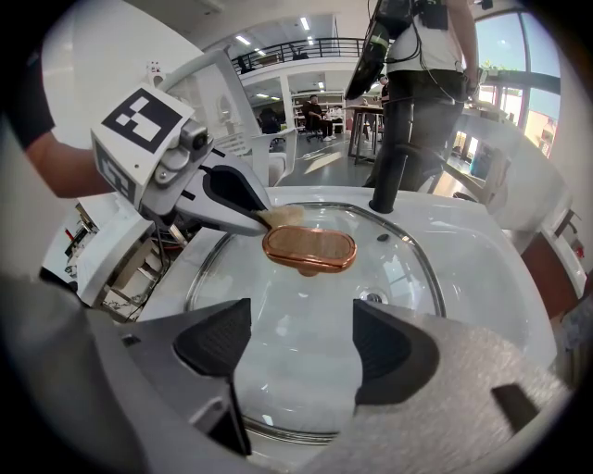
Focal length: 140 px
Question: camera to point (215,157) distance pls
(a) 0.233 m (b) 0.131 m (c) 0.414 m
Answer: (b)

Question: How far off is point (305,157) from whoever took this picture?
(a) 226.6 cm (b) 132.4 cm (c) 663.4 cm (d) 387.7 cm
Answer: (a)

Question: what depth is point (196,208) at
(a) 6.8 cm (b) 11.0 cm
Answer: (b)

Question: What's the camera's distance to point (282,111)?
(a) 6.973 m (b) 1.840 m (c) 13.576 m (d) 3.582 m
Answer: (d)

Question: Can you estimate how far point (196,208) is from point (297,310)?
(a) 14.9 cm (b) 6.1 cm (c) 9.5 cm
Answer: (a)

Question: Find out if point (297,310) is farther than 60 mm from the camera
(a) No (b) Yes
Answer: (b)

